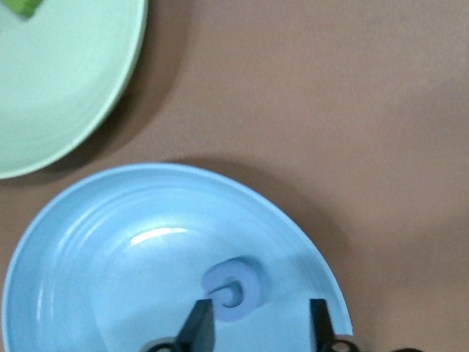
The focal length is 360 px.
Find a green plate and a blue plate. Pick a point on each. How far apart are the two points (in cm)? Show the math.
Green plate: at (60, 63), depth ≈ 20.7 cm
Blue plate: at (111, 266), depth ≈ 21.9 cm
Gap in the image plane ≈ 12.2 cm
Depth gap = 21.9 - 20.7 = 1.2 cm
Straight-line distance = √(gap in the image plane² + depth gap²) = √(12.2² + 1.2²) = 12.3 cm
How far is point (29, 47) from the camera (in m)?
0.209
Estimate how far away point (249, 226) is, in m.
0.200
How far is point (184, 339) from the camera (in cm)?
12.3
